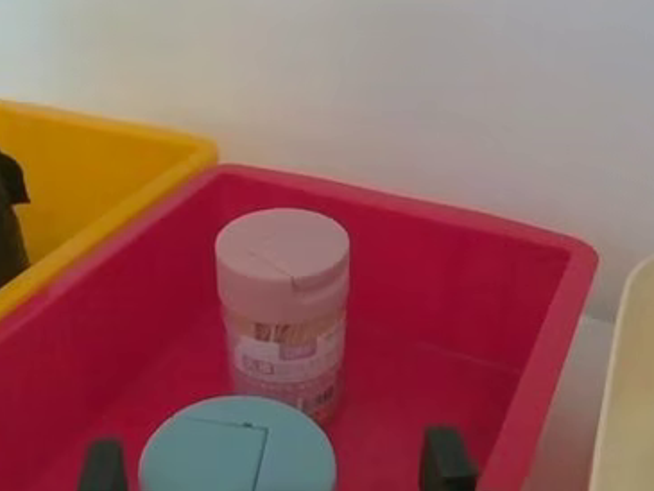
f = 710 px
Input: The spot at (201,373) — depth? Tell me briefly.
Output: The spot at (201,373) sits 12.3 inches from the camera.
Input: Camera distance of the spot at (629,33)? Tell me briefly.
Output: The z-distance from the camera to the spot at (629,33) is 12.0 inches.
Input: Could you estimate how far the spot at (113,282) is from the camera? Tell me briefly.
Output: The estimated depth of the spot at (113,282) from the camera is 11.0 inches.
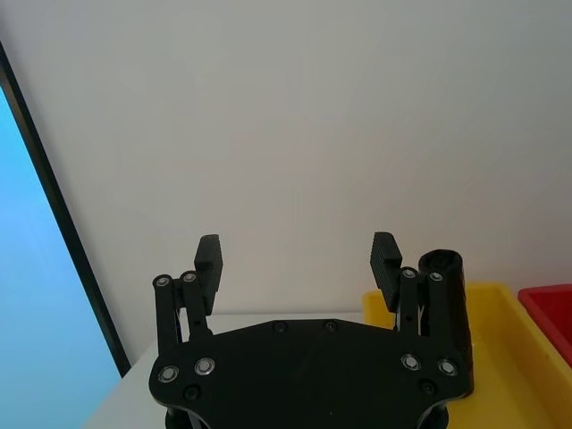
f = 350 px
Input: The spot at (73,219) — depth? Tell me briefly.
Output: The spot at (73,219) sits 22.1 inches from the camera.
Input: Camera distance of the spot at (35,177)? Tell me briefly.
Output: The z-distance from the camera to the spot at (35,177) is 23.2 inches.
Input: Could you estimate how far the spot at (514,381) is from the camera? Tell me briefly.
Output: The estimated depth of the spot at (514,381) from the camera is 16.0 inches.
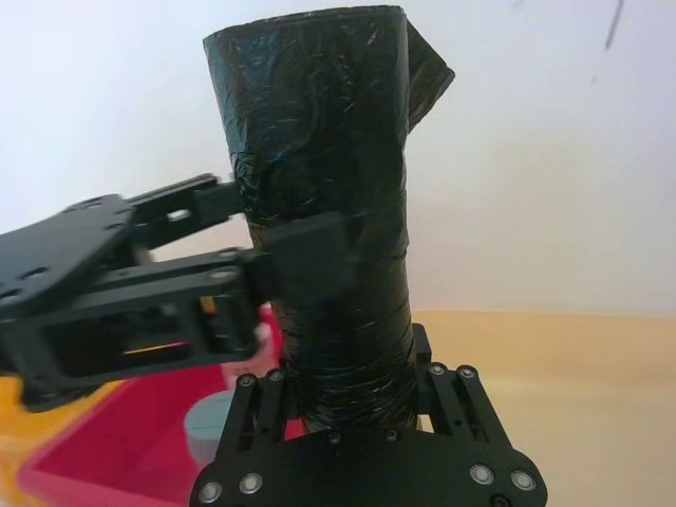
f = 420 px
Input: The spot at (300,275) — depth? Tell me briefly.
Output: The spot at (300,275) sits 4.0 inches from the camera.
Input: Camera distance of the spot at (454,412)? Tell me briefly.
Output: The z-distance from the camera to the spot at (454,412) is 5.1 inches.
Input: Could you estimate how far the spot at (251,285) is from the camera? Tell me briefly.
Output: The estimated depth of the spot at (251,285) from the camera is 4.0 inches.
